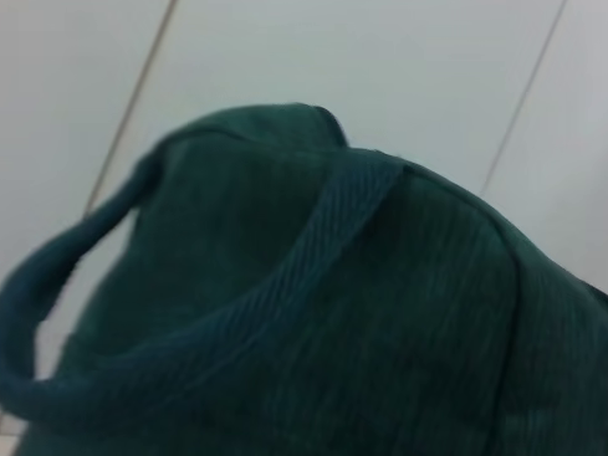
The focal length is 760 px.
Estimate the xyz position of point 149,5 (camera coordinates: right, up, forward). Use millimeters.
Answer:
(-85, 124, 418)

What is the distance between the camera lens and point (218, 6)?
44.9 centimetres

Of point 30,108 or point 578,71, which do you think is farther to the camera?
point 578,71

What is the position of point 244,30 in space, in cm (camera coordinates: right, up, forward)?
(-3.7, 12.2, 46.7)

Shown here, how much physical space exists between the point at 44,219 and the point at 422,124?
31.9cm

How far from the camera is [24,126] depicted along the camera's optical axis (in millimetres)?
390

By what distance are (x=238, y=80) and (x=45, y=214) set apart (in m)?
0.146

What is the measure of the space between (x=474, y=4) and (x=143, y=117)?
307mm

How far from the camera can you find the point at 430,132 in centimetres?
62.2

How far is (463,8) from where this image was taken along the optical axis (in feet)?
1.979

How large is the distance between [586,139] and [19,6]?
1.981 ft

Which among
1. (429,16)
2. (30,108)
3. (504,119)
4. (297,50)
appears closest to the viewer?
(30,108)

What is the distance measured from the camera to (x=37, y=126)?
39.5 cm

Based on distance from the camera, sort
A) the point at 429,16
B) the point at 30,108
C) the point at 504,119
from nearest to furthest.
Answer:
the point at 30,108, the point at 429,16, the point at 504,119

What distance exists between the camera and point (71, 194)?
419 mm

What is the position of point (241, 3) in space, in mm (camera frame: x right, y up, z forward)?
(-38, 136, 459)

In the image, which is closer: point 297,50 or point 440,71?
point 297,50

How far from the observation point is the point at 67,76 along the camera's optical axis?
0.398 meters

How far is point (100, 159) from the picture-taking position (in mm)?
425

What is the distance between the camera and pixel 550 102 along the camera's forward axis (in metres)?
0.730

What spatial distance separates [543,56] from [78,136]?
455 millimetres

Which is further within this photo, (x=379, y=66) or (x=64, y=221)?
(x=379, y=66)

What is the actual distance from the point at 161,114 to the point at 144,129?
0.53 inches
